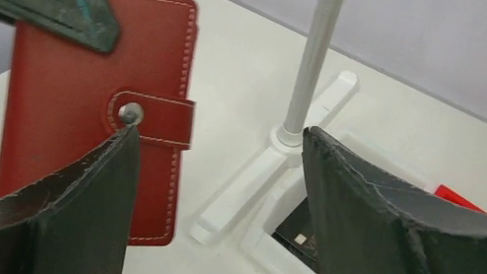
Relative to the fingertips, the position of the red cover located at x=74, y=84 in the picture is higher.
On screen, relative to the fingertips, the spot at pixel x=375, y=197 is lower.
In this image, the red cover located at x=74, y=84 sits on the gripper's left.
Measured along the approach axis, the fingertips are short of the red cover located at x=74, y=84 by 2.6 cm.
